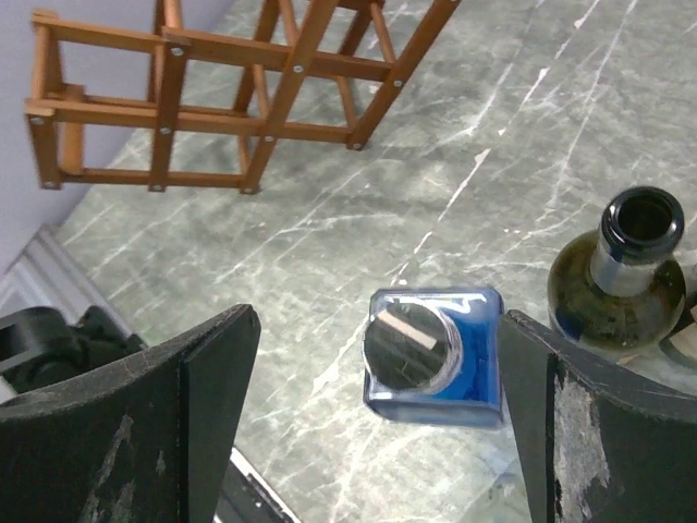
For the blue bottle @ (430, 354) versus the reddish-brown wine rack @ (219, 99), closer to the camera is the blue bottle.
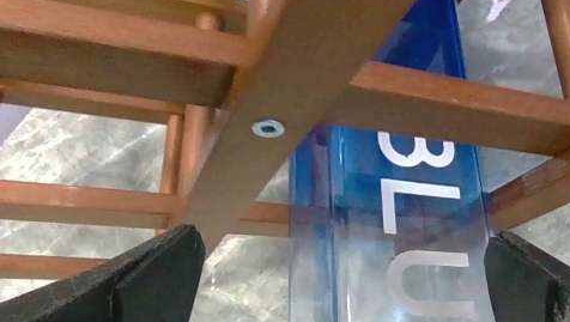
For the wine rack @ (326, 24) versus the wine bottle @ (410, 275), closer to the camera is the wine rack.
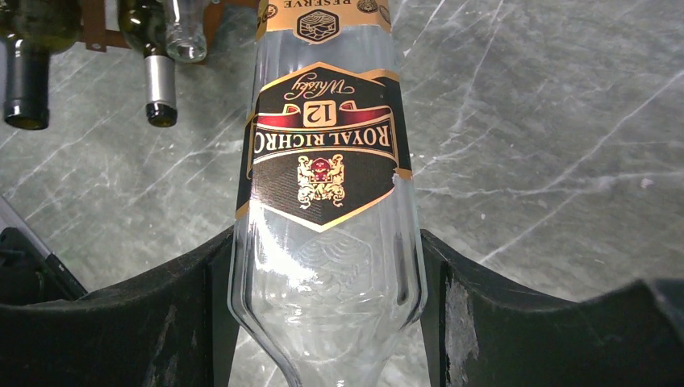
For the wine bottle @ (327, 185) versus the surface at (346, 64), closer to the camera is the wine bottle @ (327, 185).
